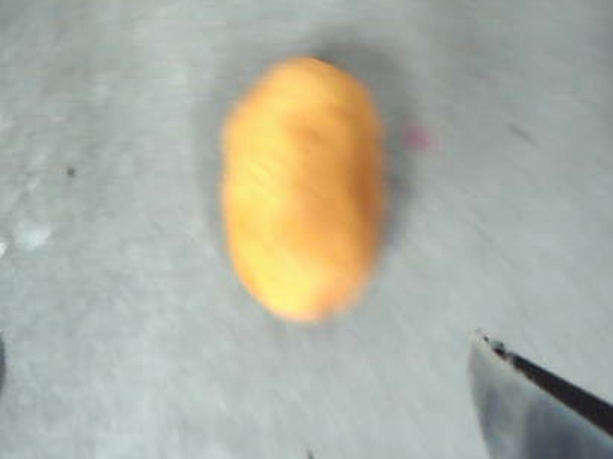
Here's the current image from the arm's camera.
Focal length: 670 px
1. distance from camera to the surface at x=489, y=415? Answer in inches. Leave out the unit.
5.1
2. The surface at x=60, y=99 — depth? Answer in inches. Leave out the unit.
12.3
3. Does the camera see the surface at x=64, y=90 at a greater distance than the surface at x=609, y=371?
yes
4. How much distance lies between the surface at x=467, y=206 and the surface at x=64, y=90, point to point? Answer in inches. Leave out the unit.
7.5
5. How far away does the surface at x=467, y=206 sit from the point where this was shot? Answer in inches. Leave out the unit.
10.3
6. Let me know the depth of the surface at x=330, y=383. Answer in inches. Leave out the unit.
10.8
7. Checking: how far is the surface at x=273, y=395 from the surface at x=60, y=99? Answer in inches. Leave out the unit.
6.7
